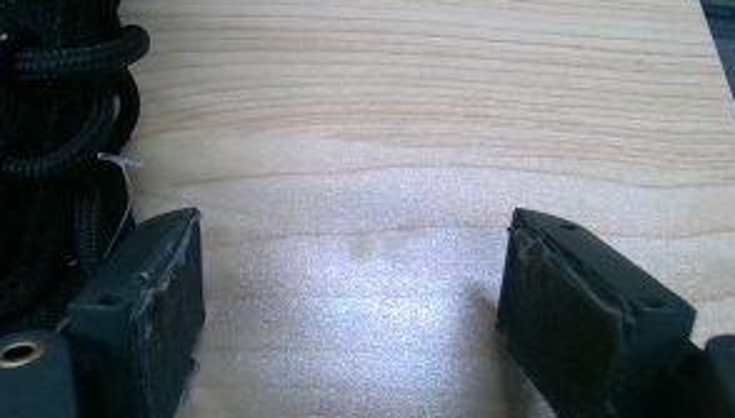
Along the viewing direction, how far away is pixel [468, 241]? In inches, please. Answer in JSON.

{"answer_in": 4.8}

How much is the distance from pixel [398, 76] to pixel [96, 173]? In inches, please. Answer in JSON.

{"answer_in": 3.2}

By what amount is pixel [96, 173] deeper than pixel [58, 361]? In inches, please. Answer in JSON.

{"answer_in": 1.6}

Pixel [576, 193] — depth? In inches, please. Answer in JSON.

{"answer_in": 5.2}

